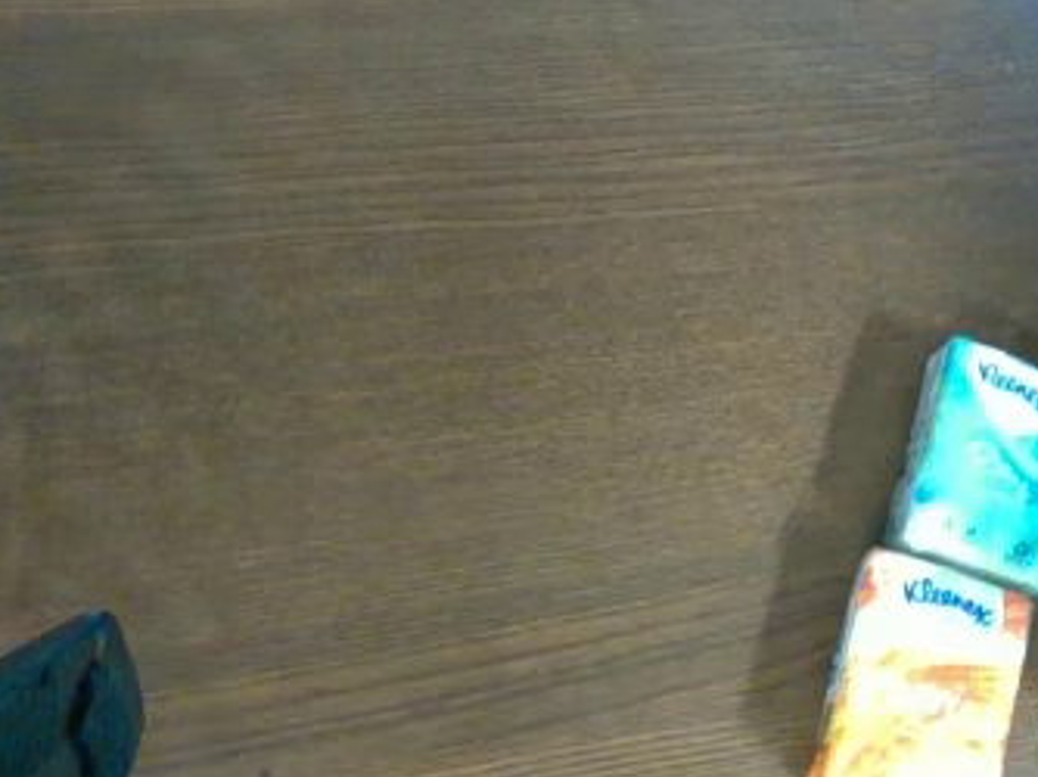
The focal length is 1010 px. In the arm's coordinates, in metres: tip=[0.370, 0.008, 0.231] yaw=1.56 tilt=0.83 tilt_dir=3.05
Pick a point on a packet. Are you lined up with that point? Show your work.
Packet: pixel (999, 424)
Going straight down, the gripper lands at: (563, 686)
Offset right in the picture ≈ 0.141 m
Offset up in the picture ≈ 0.084 m
Picture right, in the arm's axes = (cos(yaw), sin(yaw)) = (cos(1.56), sin(1.56)) = (0.011, 1.000)
Picture up, in the arm's axes = (-sin(yaw), cos(yaw)) = (-1.000, 0.011)
Move = offset right * picture right + offset up * picture up = 0.141 * (0.011, 1.000) + 0.084 * (-1.000, 0.011) = (-0.082, 0.142) m
New position = tip + move = (0.370, 0.008) + (-0.082, 0.142) = (0.288, 0.150) m
Length of the move = sqrt((-0.082)^2 + 0.142^2) = 0.164 m
Lined up (within 0.02 m)? 0.164 >= 0.02, so no
